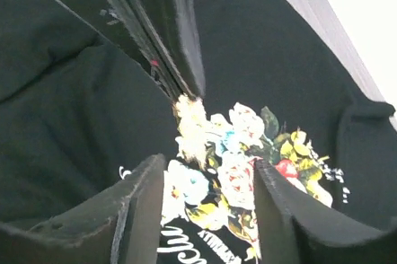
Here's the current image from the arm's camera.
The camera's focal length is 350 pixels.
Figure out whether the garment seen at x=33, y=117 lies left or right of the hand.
Easy: left.
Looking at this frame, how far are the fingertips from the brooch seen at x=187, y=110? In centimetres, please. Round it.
I estimate 3 cm.
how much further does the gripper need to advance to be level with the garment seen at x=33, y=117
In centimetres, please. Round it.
Looks like 12 cm.
